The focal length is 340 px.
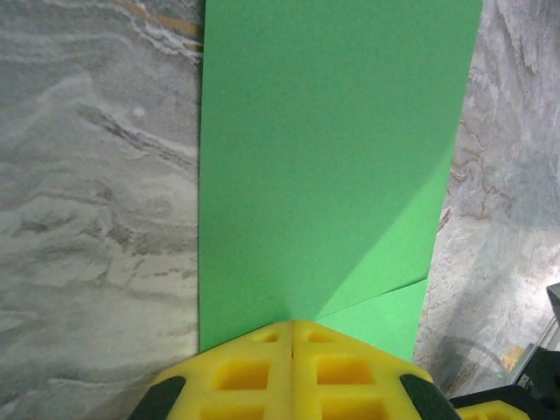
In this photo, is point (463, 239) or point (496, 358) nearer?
point (463, 239)

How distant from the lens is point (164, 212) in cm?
6.5

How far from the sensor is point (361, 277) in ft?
0.371

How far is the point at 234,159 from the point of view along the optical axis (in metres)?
0.071

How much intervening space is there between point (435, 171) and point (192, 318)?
0.357ft

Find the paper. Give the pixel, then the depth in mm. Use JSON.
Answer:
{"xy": [332, 157], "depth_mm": 91}

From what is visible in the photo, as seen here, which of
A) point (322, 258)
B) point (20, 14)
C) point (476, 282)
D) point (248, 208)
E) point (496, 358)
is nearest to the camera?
point (20, 14)

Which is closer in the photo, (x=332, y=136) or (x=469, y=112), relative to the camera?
(x=332, y=136)

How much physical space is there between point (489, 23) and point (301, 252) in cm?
13.8

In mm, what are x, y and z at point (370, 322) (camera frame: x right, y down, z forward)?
(31, 40, 123)

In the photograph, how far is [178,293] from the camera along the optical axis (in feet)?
0.228

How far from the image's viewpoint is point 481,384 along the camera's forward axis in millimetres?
253

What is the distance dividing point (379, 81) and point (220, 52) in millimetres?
52

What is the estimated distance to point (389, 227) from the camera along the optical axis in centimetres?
11.9

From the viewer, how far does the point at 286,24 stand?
0.239ft

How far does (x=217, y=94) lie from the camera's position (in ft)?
0.217

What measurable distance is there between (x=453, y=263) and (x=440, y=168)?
58 millimetres

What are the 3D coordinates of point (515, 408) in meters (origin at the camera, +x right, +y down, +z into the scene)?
(0.108, 0.092, 0.158)
